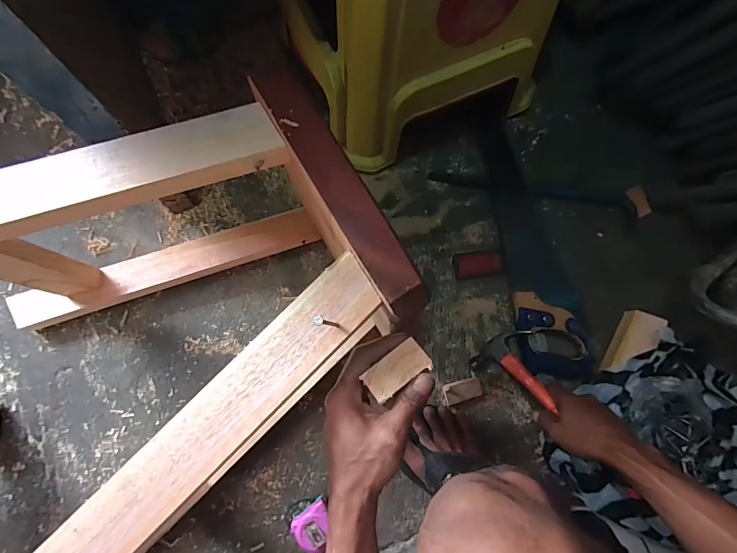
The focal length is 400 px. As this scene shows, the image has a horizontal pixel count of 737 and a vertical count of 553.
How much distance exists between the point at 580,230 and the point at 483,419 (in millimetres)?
356

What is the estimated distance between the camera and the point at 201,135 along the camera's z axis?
1.256 feet

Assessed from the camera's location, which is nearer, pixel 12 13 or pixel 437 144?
pixel 12 13

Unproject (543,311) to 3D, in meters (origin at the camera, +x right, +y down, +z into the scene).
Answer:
(0.276, 0.056, 0.632)

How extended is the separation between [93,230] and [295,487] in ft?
1.739

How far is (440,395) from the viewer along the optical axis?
2.040 feet

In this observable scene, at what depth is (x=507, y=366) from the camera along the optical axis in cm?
60.0

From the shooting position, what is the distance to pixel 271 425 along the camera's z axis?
58.7 cm

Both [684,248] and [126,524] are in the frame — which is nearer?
[126,524]

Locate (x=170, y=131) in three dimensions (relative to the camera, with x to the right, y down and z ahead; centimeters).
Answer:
(-18.9, -13.8, 38.3)

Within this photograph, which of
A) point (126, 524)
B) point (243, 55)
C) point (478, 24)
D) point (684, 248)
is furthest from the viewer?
point (243, 55)

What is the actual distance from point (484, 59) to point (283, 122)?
353mm

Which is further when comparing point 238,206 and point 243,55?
point 243,55

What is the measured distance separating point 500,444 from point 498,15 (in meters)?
0.596

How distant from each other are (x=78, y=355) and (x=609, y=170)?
93.3 cm

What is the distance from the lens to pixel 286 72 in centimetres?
77.0

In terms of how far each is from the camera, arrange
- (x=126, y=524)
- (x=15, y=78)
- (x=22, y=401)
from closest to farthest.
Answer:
(x=126, y=524)
(x=15, y=78)
(x=22, y=401)

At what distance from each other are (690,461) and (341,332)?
2.021 feet

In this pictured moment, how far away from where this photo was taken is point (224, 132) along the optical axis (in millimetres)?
385

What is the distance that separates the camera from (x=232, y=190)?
692 millimetres

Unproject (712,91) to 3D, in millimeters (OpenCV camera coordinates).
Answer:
(496, -267, 578)

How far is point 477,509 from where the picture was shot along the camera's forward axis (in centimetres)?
21.4

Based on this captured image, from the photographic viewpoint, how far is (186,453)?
316 mm
